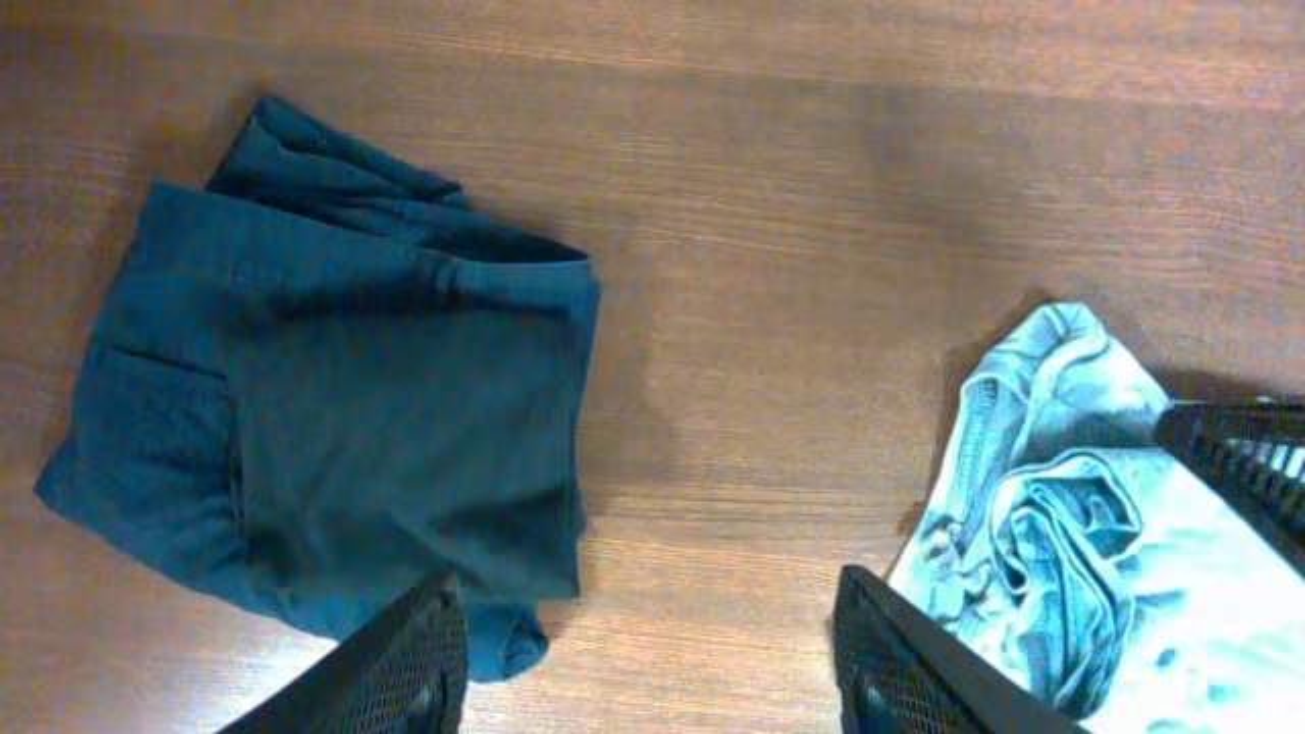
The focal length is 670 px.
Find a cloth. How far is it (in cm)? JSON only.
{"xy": [1085, 563], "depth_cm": 37.0}
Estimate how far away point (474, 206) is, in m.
0.39
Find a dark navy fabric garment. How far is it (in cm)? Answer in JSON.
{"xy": [315, 455], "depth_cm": 31.6}
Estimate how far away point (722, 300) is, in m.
0.39
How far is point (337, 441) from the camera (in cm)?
31.5
